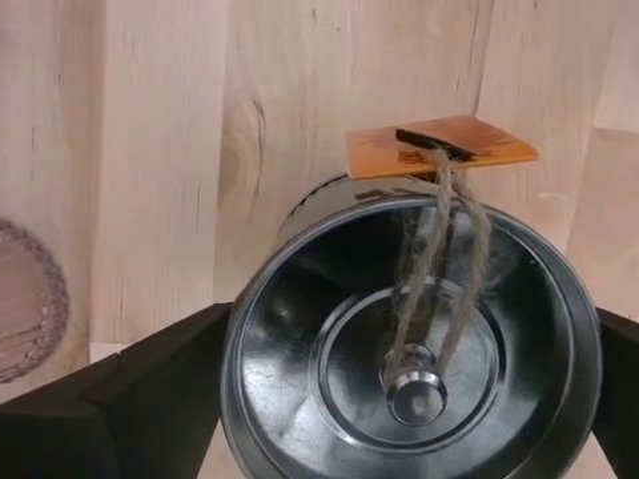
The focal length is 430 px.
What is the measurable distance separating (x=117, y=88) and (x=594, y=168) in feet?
0.590

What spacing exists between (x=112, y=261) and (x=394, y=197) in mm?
128

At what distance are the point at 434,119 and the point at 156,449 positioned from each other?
5.30 inches

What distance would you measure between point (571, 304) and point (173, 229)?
0.445 feet

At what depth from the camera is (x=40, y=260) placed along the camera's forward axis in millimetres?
171

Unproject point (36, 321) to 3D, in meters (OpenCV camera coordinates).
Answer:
(-0.108, 0.032, 0.175)

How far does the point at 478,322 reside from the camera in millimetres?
89

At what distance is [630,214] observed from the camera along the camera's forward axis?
162mm

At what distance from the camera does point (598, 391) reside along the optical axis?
0.273 ft

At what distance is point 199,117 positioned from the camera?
0.160 meters

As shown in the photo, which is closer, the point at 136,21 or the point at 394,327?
the point at 394,327

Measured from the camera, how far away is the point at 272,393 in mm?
93

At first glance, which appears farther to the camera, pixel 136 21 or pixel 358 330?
pixel 136 21

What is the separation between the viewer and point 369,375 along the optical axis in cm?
9.2

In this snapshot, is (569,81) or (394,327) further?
(569,81)

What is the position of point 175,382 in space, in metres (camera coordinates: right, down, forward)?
(-0.025, 0.025, 0.078)

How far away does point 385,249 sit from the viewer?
8.7 cm

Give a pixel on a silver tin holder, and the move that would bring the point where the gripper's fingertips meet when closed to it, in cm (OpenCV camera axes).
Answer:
(413, 357), offset (-0.1, 0.5, -2.1)
